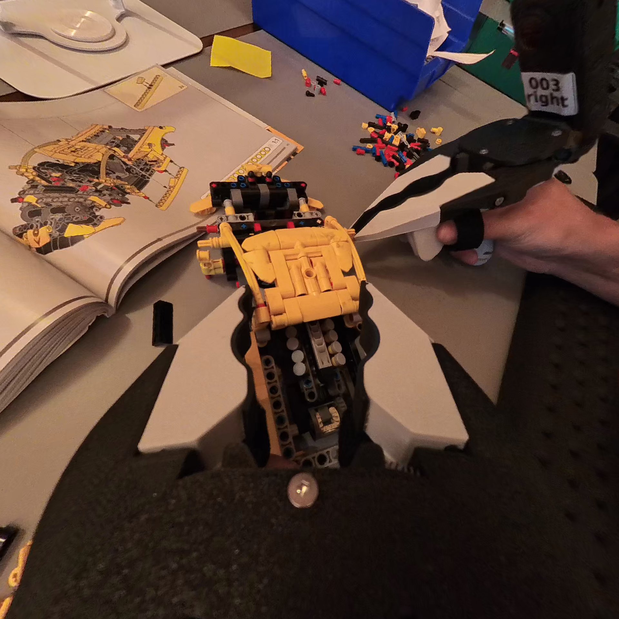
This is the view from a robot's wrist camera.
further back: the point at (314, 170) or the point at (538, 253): The point at (314, 170).
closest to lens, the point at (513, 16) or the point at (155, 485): The point at (155, 485).
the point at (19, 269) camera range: 15.3 cm.
